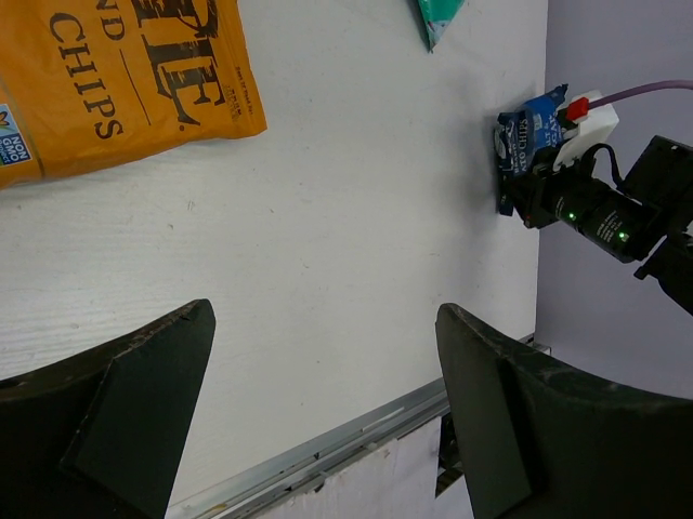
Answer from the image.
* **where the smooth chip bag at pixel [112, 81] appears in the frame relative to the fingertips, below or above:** Above
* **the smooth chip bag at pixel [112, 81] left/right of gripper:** Left
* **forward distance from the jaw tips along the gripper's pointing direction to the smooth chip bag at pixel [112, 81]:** 0.117 m
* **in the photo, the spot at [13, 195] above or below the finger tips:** Above
